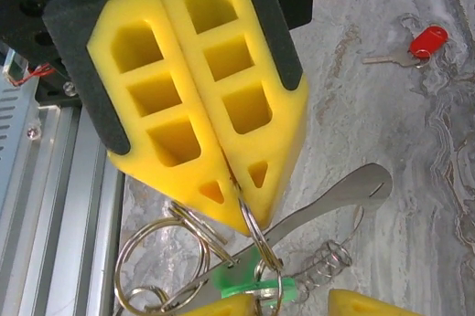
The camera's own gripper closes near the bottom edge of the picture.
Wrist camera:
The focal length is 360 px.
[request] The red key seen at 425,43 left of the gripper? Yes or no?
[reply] No.
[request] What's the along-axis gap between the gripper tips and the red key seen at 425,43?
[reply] About 28.6 cm, forward only.
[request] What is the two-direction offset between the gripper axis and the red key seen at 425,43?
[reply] Go 12.9 cm to the right and 4.1 cm up.
